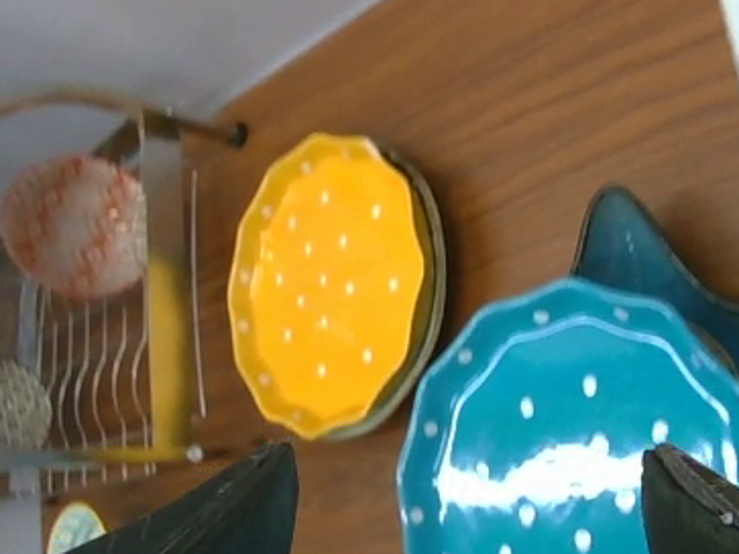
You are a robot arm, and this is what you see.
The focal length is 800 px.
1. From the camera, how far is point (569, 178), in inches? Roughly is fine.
Its depth is about 17 inches.
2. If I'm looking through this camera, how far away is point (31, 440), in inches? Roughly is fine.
Close to 32 inches.
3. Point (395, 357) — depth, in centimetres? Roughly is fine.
Maybe 48 centimetres.
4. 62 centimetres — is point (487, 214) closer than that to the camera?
Yes.
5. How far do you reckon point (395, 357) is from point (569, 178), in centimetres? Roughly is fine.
Approximately 15 centimetres.
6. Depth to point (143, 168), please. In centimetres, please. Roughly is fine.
Close to 64 centimetres.
